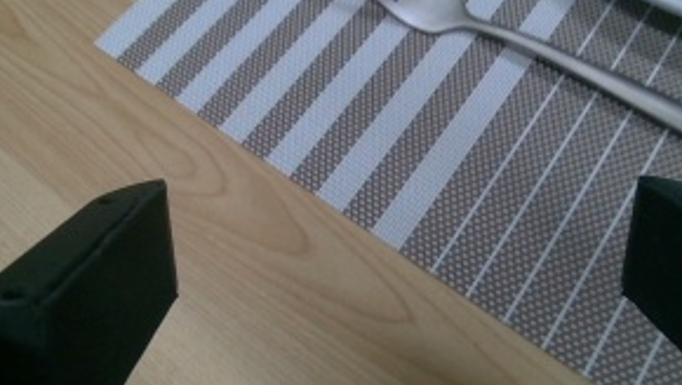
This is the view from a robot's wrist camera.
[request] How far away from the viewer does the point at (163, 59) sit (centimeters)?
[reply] 20 cm
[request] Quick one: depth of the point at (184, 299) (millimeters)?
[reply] 168 mm
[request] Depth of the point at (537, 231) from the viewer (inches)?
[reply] 6 in
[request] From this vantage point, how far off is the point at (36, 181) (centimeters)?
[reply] 19 cm
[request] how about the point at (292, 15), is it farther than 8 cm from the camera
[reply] Yes
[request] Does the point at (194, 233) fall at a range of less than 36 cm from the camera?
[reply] Yes
